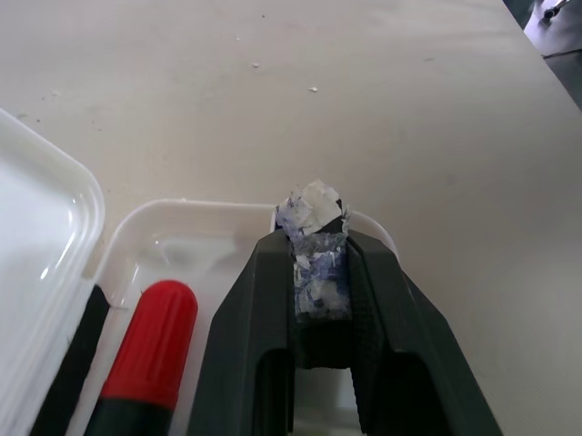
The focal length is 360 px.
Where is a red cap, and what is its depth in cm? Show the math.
Position in the image: (150, 337)
Edges: (138, 401), (165, 280)
Apparent size = sqrt((165 - 138)**2 + (401 - 280)**2) = 124 px
True size ~ 3.4 cm
Distance from the camera = focal length * true size / apparent size = 360 * 3.4 / 124 = 9.9 cm
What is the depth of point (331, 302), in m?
0.08
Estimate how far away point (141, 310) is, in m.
0.11
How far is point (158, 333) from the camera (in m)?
0.10
